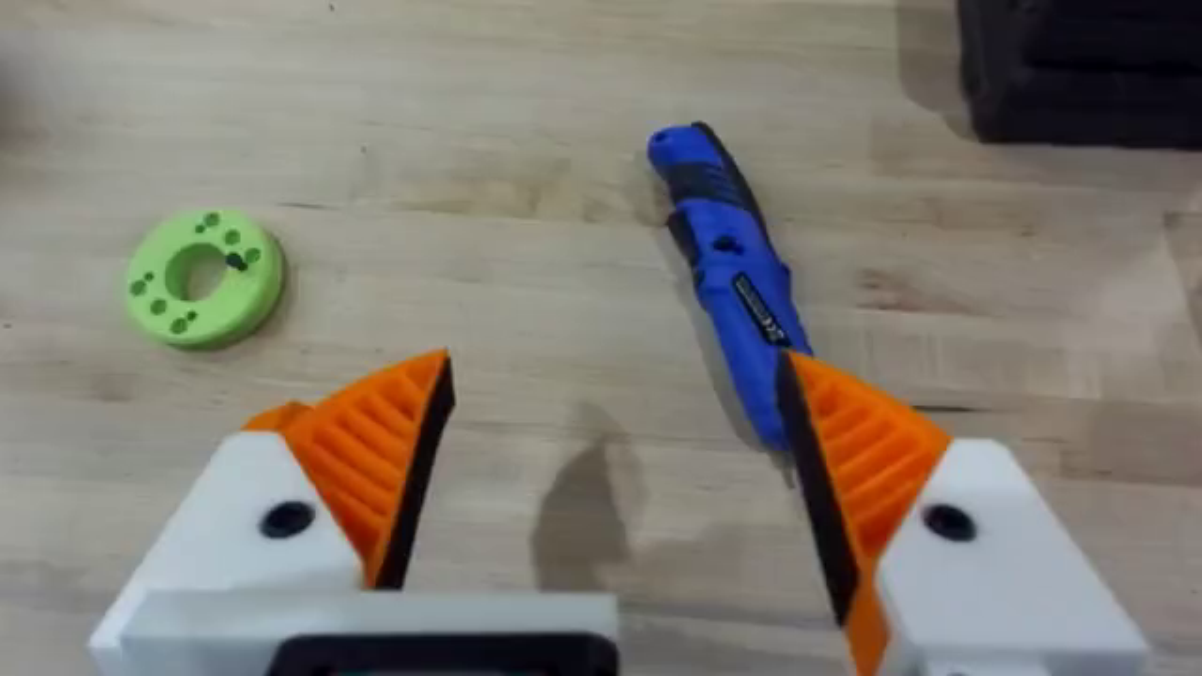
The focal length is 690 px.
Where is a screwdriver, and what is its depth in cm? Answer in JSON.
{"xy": [733, 273], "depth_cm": 38.1}
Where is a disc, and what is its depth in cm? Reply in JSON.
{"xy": [201, 278], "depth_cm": 43.0}
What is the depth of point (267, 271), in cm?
41.3
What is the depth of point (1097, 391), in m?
0.40
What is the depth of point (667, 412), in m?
0.40
